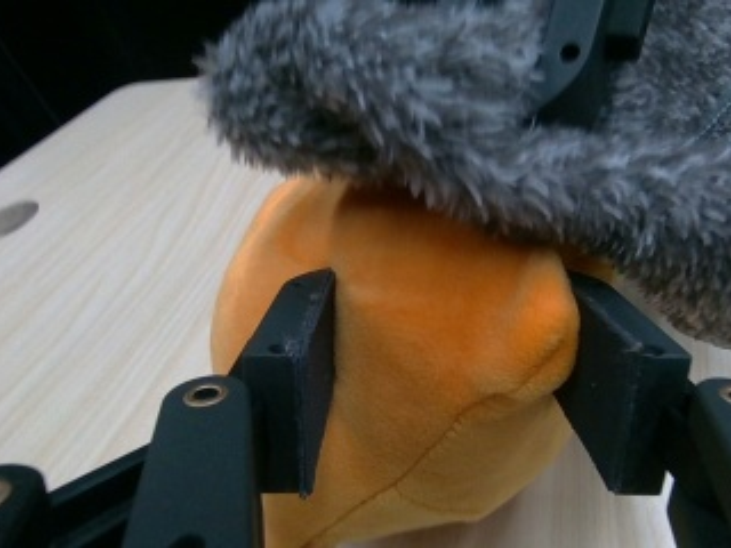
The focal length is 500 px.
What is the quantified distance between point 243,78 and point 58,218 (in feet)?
1.243

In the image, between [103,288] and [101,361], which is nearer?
[101,361]

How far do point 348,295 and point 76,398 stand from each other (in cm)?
21.7

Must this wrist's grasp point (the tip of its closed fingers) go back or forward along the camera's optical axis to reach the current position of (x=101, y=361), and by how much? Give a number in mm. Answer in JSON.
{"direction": "forward", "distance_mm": 151}

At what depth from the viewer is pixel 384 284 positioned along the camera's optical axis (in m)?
0.087

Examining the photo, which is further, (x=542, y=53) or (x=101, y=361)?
(x=101, y=361)

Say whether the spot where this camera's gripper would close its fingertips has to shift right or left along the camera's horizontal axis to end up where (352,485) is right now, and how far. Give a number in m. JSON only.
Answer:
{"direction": "left", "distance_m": 0.019}

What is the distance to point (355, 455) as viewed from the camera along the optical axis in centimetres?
9.1

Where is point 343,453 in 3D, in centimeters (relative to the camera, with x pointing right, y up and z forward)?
(-0.4, -3.3, 9.2)

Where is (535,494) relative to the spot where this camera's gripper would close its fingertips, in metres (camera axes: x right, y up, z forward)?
(0.042, -0.069, 0.055)

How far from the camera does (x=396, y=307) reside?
85 mm

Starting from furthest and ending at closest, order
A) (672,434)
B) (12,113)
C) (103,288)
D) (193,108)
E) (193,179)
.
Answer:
(12,113) → (193,108) → (193,179) → (103,288) → (672,434)

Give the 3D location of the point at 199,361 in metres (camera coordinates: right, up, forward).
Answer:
(-0.080, -0.043, 0.248)

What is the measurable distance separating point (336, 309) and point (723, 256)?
0.069 metres

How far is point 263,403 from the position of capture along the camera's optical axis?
70mm

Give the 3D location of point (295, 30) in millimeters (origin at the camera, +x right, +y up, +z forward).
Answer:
(-10, 34, 70)

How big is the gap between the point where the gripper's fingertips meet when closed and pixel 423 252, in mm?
30

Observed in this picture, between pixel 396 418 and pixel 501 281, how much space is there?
30 millimetres

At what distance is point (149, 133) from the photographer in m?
0.471

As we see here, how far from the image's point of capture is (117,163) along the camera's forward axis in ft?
1.434

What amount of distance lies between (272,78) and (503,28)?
36 mm

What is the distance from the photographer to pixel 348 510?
9.5 cm

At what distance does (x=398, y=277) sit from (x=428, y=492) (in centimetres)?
4.9

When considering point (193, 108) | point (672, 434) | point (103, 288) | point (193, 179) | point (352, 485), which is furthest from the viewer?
point (193, 108)

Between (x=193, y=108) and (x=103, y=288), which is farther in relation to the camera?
(x=193, y=108)

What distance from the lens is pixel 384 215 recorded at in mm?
93

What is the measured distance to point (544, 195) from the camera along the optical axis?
76 mm
